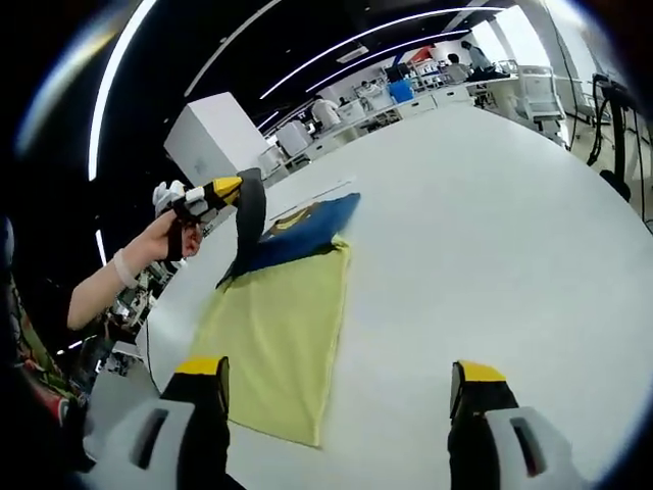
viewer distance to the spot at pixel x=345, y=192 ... 45 cm
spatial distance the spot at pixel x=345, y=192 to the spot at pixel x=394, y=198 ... 16 cm
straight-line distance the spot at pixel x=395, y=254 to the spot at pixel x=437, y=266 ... 5 cm
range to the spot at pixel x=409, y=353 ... 14 cm
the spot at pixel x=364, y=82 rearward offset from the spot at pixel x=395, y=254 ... 415 cm
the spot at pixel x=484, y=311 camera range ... 13 cm
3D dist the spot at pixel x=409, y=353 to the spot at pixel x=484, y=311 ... 6 cm
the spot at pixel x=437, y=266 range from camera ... 18 cm
